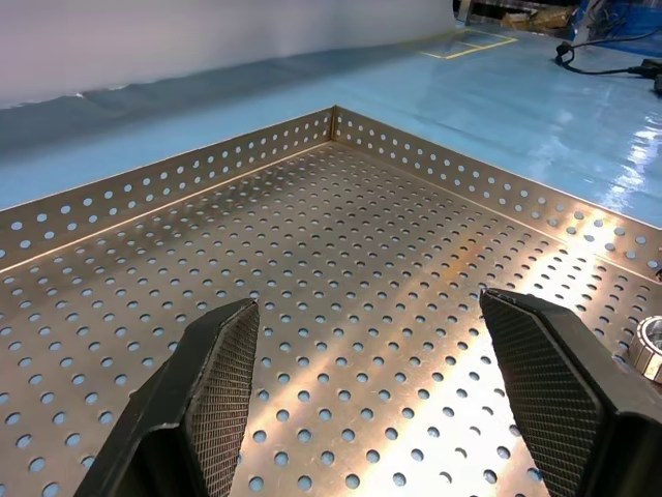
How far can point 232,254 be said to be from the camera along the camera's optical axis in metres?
0.284

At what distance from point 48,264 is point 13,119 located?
0.872 feet

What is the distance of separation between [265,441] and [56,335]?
5.12 inches

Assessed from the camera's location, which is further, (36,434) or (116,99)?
(116,99)

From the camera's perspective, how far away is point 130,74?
54.8cm

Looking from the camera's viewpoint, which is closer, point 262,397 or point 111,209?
point 262,397

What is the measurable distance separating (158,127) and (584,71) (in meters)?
0.839

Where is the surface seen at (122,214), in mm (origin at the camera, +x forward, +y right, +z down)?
(300, -155, -28)

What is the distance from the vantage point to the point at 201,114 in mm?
481

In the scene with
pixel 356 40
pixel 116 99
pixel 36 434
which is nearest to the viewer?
pixel 36 434

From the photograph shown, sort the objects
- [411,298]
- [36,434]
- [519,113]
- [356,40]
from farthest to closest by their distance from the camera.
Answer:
1. [356,40]
2. [519,113]
3. [411,298]
4. [36,434]

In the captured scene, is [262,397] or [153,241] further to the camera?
[153,241]

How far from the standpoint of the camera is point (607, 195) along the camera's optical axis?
408 millimetres

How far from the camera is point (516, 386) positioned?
0.285 feet

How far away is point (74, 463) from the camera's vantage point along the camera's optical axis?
172mm

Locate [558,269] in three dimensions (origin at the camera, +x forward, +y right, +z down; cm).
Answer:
(30.5, 17.1, 1.3)

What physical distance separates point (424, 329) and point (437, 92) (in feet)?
1.629

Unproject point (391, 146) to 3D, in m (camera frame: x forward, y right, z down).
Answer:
(0.405, 0.060, -0.106)

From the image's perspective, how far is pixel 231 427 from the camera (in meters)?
0.080

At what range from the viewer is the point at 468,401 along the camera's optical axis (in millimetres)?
211

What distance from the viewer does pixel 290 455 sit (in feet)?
0.599

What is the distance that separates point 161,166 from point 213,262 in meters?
0.097

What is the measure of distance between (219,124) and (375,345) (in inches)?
13.54
